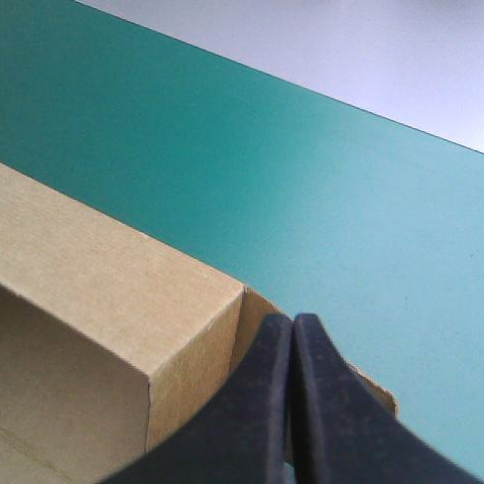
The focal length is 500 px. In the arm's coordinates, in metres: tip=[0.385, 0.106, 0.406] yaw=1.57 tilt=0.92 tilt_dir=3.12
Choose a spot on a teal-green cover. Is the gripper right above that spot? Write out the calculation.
Teal-green cover: at (451, 266)
Spot straight below the gripper: (267, 477)
Offset right in the picture ≈ 0.179 m
Offset up in the picture ≈ 0.193 m
Picture right, in the arm's axes = (cos(yaw), sin(yaw)) = (cos(1.57), sin(1.57)) = (0.001, 1.000)
Picture up, in the arm's axes = (-sin(yaw), cos(yaw)) = (-1.000, 0.001)
Move = offset right × picture right + offset up × picture up = 0.179 × (0.001, 1.000) + 0.193 × (-1.000, 0.001) = (-0.193, 0.179) m
Goal = tip + move = (0.385, 0.106) + (-0.193, 0.179) = (0.192, 0.285) m
Length of the move = √((-0.193)² + 0.179²) = 0.263 m
Lined up (within 0.02 m)? 0.263 ≥ 0.02, so no
